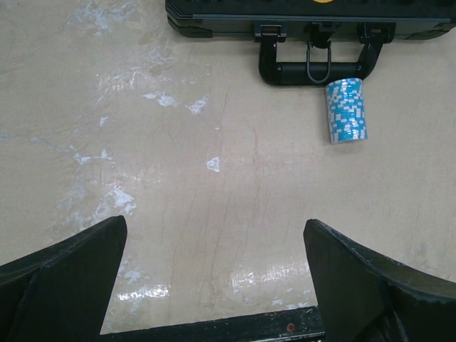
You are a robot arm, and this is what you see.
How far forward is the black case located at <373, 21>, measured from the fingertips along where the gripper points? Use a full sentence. Only counting the approach direction, the black case located at <373, 21> is forward of the fingertip plane by 10.2 inches.
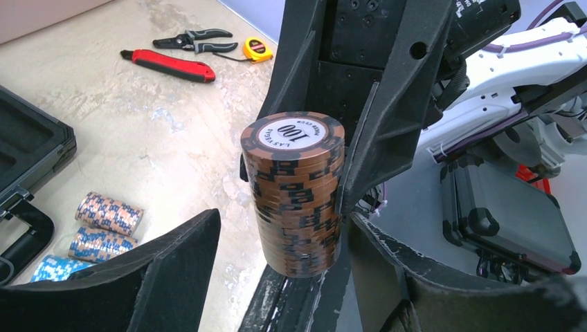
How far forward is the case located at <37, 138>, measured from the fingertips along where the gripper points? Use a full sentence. Only counting the approach direction, the case located at <37, 138> is forward of the fingertip plane by 7.8 inches.
